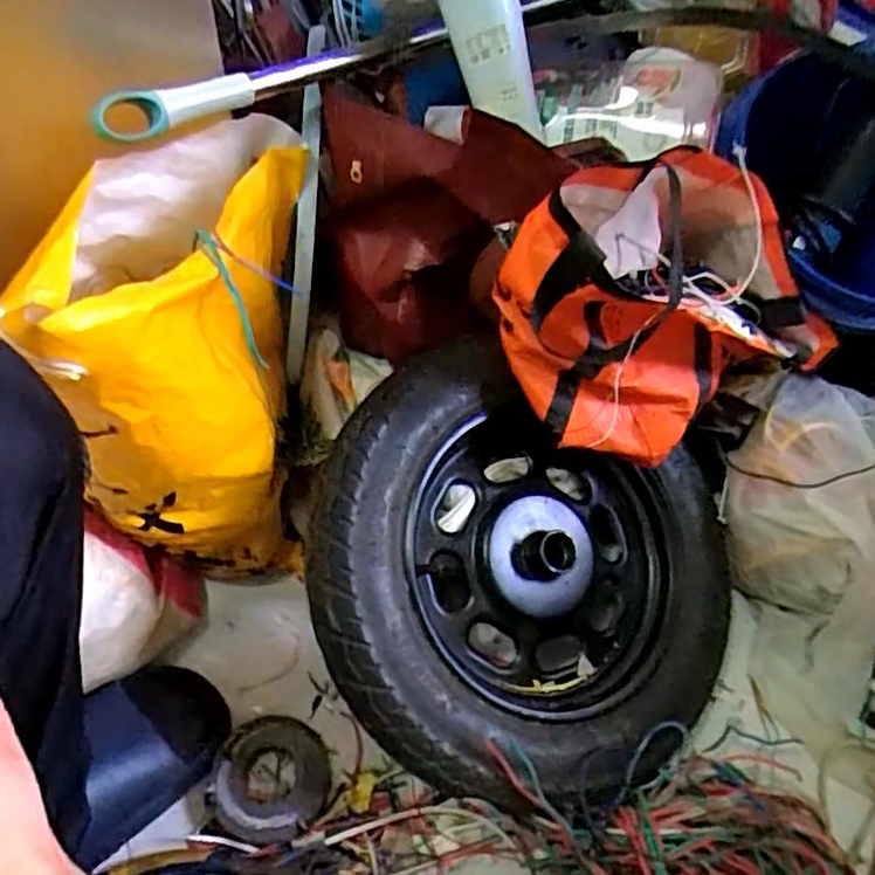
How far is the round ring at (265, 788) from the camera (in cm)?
62.5
